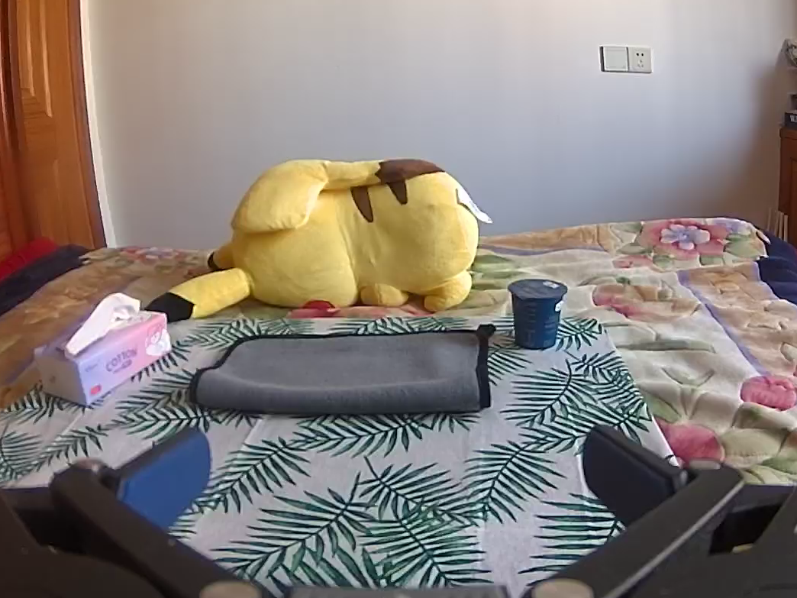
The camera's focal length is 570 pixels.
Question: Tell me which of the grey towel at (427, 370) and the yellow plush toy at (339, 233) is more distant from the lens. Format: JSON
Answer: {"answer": "yellow plush toy"}

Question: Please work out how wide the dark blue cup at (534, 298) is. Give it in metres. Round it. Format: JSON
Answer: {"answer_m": 0.05}

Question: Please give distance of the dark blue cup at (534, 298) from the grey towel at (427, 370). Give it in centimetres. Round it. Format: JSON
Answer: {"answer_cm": 15}

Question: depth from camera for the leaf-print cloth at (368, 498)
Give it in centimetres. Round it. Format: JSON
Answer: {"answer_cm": 40}

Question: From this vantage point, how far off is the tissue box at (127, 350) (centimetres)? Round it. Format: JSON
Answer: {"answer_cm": 59}

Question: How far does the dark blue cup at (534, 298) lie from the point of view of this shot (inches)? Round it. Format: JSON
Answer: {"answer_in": 24}

